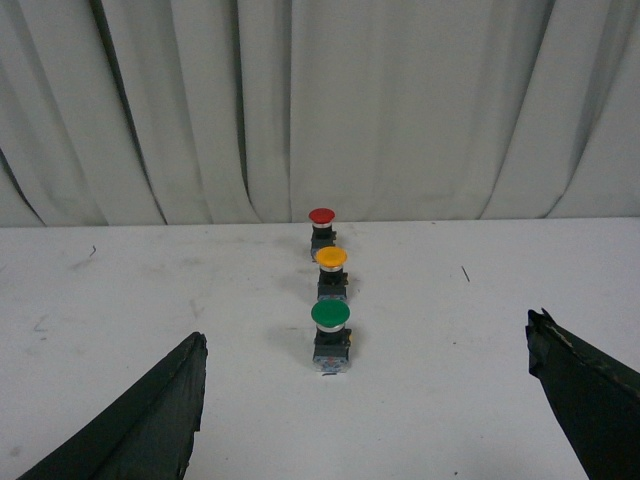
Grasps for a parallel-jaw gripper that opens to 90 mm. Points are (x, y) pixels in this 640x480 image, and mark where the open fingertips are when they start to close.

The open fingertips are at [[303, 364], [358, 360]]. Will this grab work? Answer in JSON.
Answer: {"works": false, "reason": "misses"}

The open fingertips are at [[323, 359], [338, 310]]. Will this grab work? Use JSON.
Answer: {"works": true}

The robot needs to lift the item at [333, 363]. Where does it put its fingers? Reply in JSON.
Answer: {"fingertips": [[302, 332], [359, 336]]}

